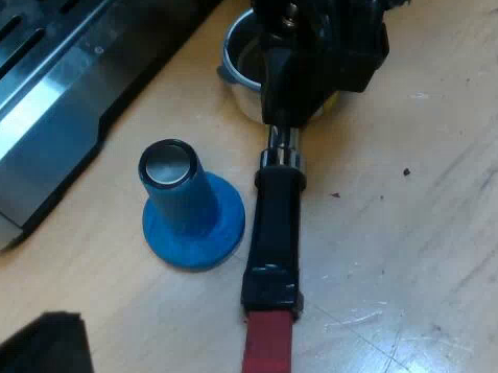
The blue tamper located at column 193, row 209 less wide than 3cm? No
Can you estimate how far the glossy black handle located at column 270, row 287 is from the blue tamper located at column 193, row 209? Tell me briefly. ~4.9cm
